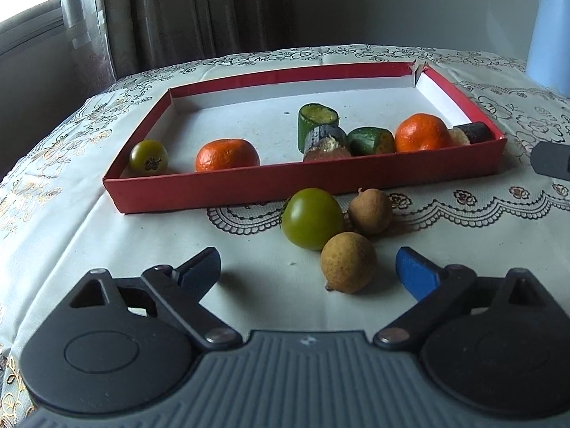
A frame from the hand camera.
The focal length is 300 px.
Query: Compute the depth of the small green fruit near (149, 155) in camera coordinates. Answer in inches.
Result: Approximately 8.3 inches.
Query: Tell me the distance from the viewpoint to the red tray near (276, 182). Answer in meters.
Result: Approximately 0.187 meters.
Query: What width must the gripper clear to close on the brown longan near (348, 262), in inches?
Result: Approximately 1.1 inches.
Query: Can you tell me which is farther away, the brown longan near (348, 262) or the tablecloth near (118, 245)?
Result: The tablecloth.
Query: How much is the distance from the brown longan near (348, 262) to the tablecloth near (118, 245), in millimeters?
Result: Approximately 157 millimeters.
